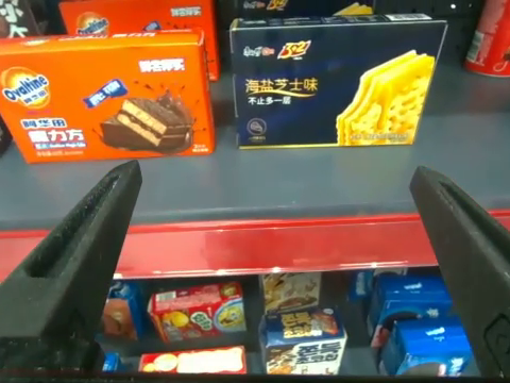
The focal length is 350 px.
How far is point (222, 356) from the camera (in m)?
0.510
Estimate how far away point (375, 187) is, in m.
0.273
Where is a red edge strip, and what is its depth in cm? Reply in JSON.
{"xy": [242, 246], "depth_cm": 25.6}
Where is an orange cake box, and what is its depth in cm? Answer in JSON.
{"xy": [101, 96], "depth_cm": 27.4}
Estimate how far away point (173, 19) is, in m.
0.399
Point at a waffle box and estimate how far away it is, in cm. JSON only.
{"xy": [327, 95], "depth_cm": 28.9}
